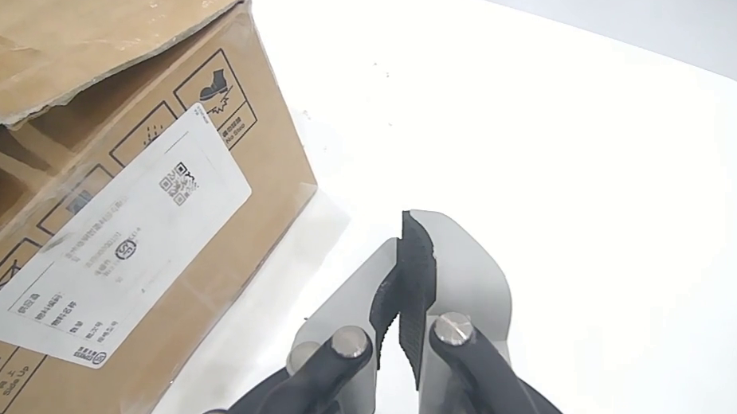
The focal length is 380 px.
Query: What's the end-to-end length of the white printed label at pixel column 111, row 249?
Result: Around 12.8 cm
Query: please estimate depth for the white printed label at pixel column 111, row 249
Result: Around 17.5 cm
